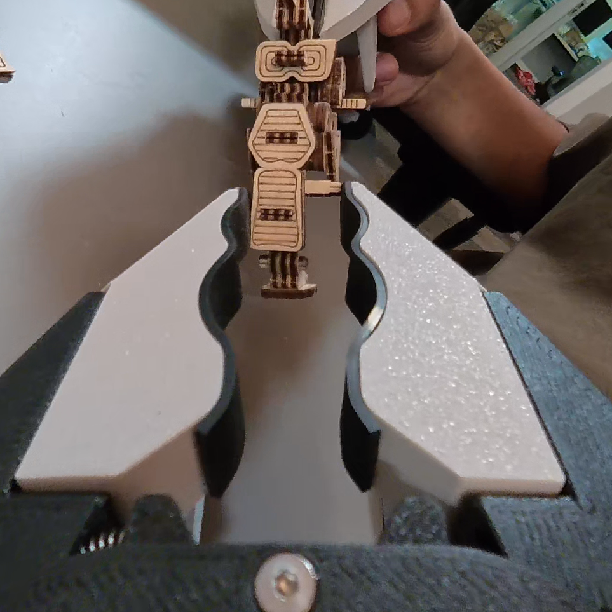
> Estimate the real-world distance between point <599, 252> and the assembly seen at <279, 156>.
roughly 0.216 m
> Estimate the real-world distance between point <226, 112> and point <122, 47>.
roughly 0.060 m
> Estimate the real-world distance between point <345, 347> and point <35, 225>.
roughly 0.142 m
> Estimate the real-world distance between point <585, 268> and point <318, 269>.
roughly 0.147 m
